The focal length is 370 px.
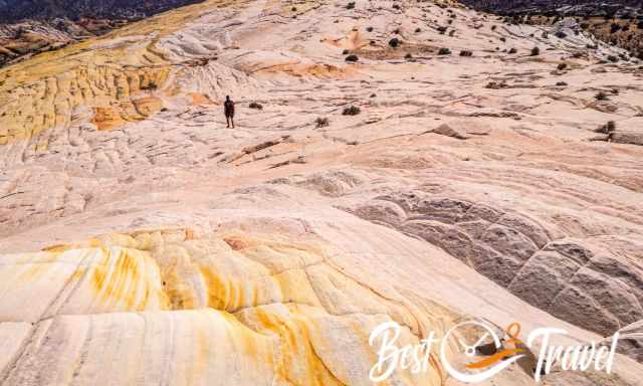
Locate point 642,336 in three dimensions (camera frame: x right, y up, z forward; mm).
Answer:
(4151, -1851, 4844)

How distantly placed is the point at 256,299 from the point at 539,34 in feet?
162

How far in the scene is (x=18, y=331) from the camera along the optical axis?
162 inches

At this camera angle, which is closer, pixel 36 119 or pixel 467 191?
pixel 467 191

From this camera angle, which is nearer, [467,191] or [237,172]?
[467,191]

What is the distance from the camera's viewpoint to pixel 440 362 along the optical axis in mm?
4750

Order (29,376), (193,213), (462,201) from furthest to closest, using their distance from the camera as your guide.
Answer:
1. (193,213)
2. (462,201)
3. (29,376)

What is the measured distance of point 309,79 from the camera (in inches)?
1245

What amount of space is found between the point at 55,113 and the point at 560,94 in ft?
111

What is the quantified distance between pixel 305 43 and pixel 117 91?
62.5ft

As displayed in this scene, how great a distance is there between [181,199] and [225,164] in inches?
178

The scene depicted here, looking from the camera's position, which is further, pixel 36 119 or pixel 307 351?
pixel 36 119

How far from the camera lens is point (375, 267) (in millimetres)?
6797

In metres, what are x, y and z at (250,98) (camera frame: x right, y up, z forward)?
(-5.46, 7.31, 28.86)

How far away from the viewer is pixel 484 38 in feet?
135

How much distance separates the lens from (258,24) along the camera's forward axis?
4588 centimetres

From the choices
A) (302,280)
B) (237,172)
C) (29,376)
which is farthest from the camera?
(237,172)

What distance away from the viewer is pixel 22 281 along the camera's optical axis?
194 inches

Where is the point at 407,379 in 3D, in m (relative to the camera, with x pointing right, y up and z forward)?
(1.00, -2.17, 4.37)

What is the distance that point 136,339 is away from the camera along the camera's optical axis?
420cm

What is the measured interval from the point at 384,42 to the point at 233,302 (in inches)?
1589

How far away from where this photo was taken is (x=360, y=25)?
45.2m

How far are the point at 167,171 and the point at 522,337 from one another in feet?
50.6
